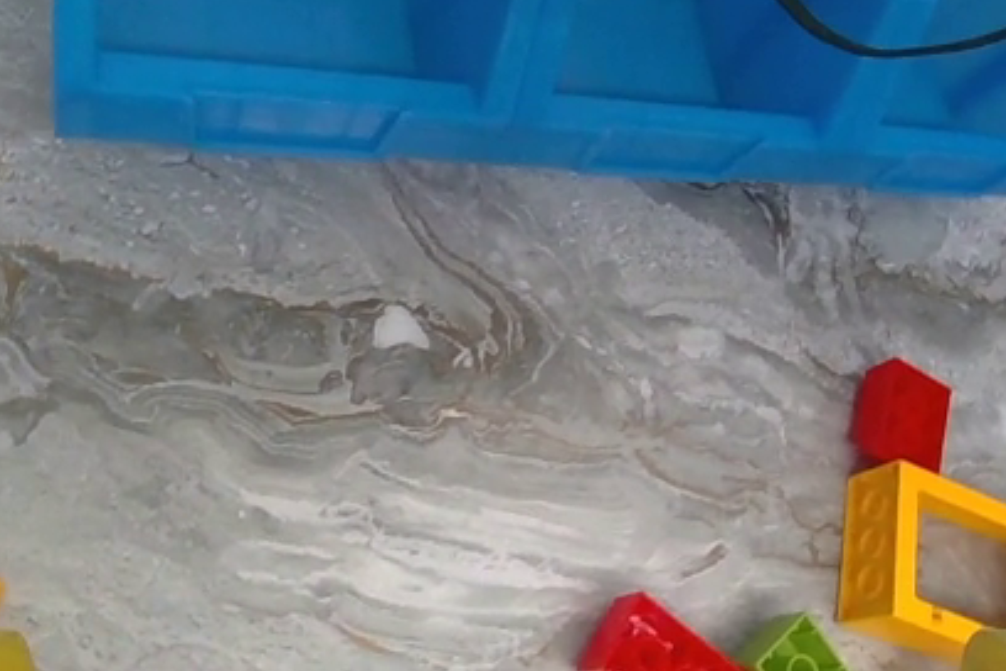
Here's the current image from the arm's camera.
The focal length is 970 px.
How wide is the small red brick from the gripper's point of view? 0.040 m
Can you tell how far the small red brick is from the camera? 0.408 m
